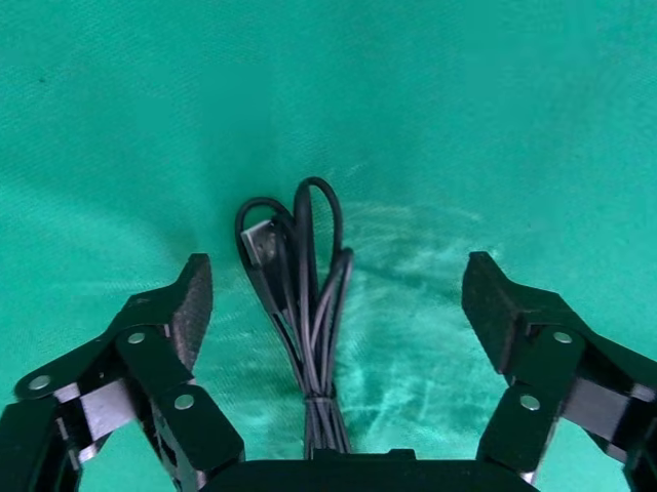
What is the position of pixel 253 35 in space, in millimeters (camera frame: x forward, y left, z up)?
(141, 24, 67)

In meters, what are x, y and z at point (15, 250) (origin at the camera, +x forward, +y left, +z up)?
(0.148, 0.107, -0.002)

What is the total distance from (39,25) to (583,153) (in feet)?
0.594

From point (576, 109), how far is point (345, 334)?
112 mm

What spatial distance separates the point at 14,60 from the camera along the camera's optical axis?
0.134 m

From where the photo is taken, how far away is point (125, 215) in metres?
0.150

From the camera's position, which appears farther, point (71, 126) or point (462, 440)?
point (462, 440)

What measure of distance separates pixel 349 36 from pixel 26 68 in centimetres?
10.2

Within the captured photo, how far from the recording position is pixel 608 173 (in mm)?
159

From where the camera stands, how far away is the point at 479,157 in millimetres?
156

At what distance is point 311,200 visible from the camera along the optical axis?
154 millimetres

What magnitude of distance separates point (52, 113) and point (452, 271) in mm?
146

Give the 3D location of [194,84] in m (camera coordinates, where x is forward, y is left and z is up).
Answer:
(0.141, 0.043, 0.052)

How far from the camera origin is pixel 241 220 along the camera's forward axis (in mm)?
153

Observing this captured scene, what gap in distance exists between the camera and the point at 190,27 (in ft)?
0.453

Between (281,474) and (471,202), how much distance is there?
119 millimetres

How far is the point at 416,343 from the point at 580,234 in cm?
7.2

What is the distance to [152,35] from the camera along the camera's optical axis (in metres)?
0.137

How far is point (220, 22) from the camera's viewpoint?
139 mm
